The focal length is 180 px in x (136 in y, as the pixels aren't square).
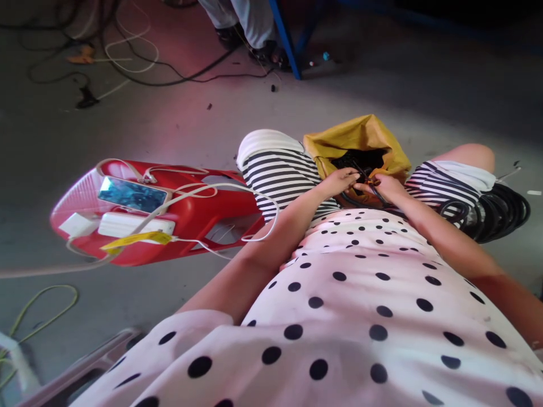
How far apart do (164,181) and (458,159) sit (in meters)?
0.71

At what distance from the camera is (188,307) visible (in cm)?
23.7

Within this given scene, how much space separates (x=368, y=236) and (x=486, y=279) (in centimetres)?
18.2

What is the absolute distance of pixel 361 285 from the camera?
0.14 m

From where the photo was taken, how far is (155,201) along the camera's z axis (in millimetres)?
523

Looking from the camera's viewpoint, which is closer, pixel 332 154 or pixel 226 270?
pixel 226 270

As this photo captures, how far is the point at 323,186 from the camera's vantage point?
0.38 meters

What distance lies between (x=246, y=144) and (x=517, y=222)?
1298mm

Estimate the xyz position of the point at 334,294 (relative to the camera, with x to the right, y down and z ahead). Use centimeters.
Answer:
(5.2, 10.3, 14.5)

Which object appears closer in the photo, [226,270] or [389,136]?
[226,270]

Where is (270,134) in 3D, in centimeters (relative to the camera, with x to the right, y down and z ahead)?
(0.1, -19.9, 41.5)

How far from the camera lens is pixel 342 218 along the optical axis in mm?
326

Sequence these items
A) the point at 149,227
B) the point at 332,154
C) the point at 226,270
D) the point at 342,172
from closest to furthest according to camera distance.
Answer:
the point at 226,270, the point at 342,172, the point at 149,227, the point at 332,154

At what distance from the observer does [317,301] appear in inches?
5.69

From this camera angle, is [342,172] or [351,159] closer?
[342,172]

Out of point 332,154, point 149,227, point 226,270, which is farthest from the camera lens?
point 332,154

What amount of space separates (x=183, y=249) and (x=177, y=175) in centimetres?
26.9

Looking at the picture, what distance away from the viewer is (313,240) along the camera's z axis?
1.033ft

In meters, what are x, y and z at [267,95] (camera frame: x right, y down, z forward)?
(-0.016, -0.713, 0.956)

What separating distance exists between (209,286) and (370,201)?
0.53 m

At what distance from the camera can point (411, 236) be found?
0.25 metres

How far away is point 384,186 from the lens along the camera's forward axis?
0.35 meters

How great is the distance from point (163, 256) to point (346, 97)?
1.09 m
